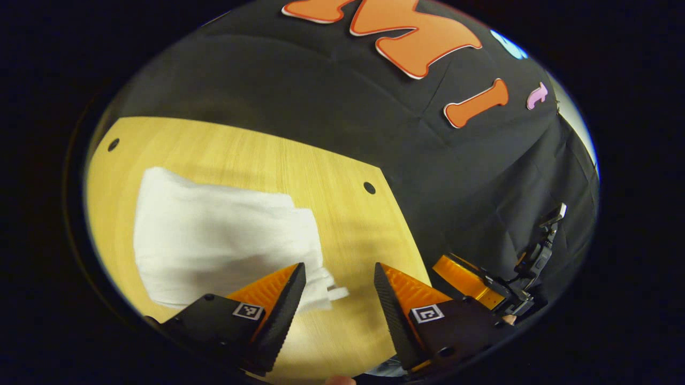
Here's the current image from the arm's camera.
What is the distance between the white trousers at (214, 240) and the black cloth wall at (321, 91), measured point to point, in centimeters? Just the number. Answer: 40.6
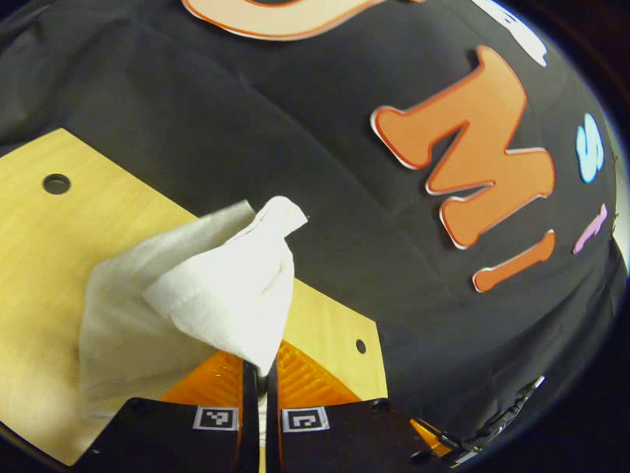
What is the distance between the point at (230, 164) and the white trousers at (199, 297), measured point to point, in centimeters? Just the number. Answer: 33.6
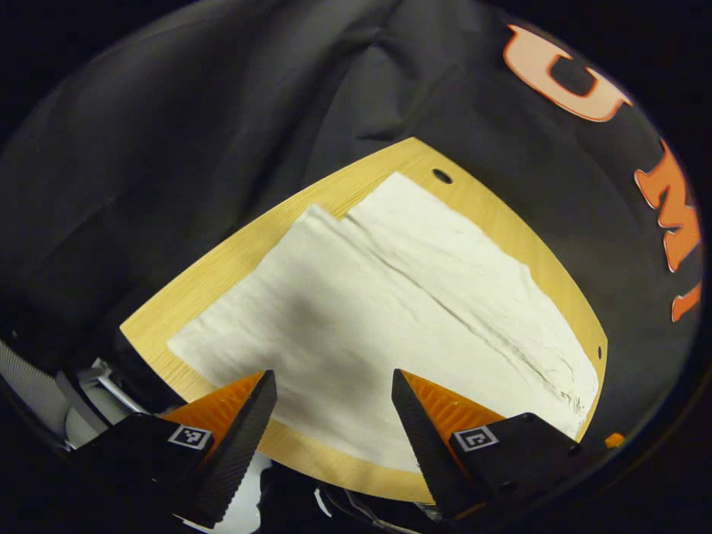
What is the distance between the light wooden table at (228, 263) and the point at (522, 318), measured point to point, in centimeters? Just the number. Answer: 49.8
